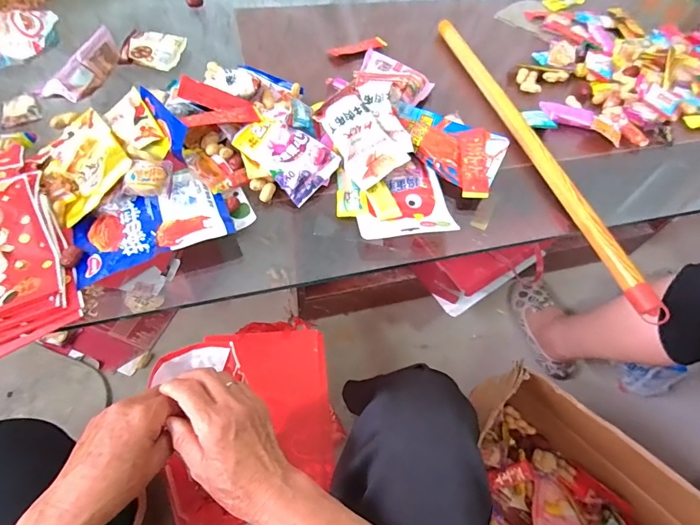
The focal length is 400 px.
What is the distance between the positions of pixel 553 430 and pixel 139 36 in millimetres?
1020

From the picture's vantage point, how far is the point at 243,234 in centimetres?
93.9

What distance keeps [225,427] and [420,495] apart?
6.98 inches

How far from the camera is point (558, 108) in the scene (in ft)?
2.118

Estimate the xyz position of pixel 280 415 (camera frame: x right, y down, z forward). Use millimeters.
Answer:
(-108, 237, 623)

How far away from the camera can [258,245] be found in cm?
95.7

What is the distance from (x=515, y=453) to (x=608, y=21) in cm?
88.5

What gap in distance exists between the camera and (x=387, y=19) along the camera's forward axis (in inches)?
40.45

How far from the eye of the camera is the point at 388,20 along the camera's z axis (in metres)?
1.029

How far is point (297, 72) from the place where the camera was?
1036mm

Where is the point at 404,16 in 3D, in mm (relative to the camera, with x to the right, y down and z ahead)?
(141, -641, 1027)

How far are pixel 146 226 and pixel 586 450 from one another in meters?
0.808

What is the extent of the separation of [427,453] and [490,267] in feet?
1.655

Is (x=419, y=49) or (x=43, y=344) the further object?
(x=419, y=49)

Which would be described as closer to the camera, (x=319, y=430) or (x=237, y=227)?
(x=237, y=227)

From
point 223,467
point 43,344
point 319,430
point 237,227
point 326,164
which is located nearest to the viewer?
point 223,467

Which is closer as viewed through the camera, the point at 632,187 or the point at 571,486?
the point at 571,486

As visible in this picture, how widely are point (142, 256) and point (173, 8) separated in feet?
2.417

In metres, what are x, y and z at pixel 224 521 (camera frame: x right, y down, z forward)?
(-0.179, 0.368, 0.572)

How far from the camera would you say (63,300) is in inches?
16.38

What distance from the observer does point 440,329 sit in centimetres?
94.9

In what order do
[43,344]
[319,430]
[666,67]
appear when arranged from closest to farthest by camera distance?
1. [319,430]
2. [666,67]
3. [43,344]

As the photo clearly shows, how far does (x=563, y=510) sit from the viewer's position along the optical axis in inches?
28.08
